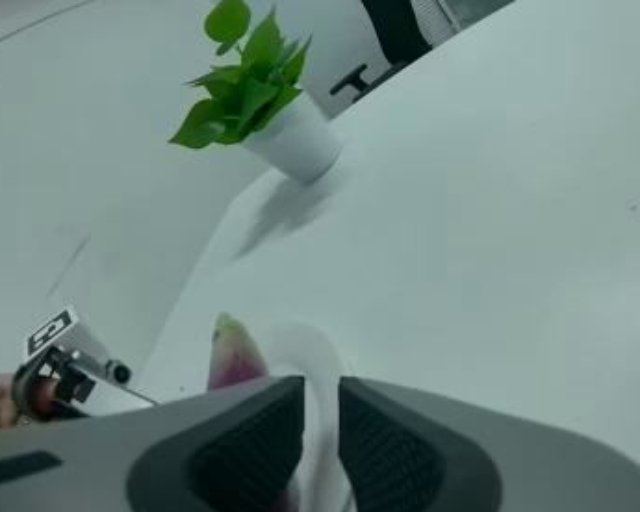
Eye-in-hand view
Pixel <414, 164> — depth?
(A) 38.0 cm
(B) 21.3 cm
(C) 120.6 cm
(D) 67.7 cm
(B)
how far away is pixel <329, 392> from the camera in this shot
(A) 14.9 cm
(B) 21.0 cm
(A)
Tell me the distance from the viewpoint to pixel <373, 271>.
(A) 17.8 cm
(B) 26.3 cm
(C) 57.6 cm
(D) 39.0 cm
(A)
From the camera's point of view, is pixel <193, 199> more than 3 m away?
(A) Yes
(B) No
(B)
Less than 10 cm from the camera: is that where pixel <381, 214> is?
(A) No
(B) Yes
(A)
